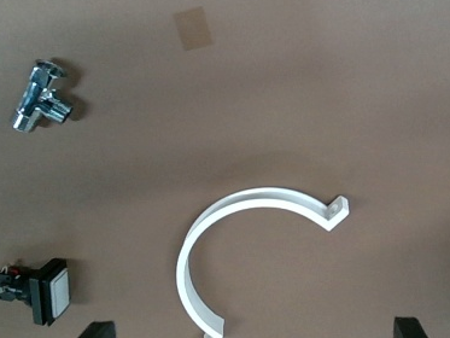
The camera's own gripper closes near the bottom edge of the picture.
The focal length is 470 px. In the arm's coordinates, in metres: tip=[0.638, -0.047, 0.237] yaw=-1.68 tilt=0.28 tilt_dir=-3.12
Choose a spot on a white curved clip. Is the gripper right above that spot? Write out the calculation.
White curved clip: pixel (285, 199)
Where the gripper would land: (263, 123)
Offset right in the picture ≈ 0.016 m
Offset up in the picture ≈ -0.065 m
Picture right, in the arm's axes = (cos(yaw), sin(yaw)) = (cos(-1.68), sin(-1.68)) = (-0.109, -0.994)
Picture up, in the arm's axes = (-sin(yaw), cos(yaw)) = (0.994, -0.109)
Move = offset right · picture right + offset up · picture up = 0.016 · (-0.109, -0.994) + (-0.065) · (0.994, -0.109) = (-0.066, -0.009) m
Target = tip + move = (0.638, -0.047) + (-0.066, -0.009) = (0.572, -0.056) m
Length of the move = √((-0.066)² + (-0.009)²) = 0.067 m
Lined up (within 0.02 m)? 0.067 ≥ 0.02, so no
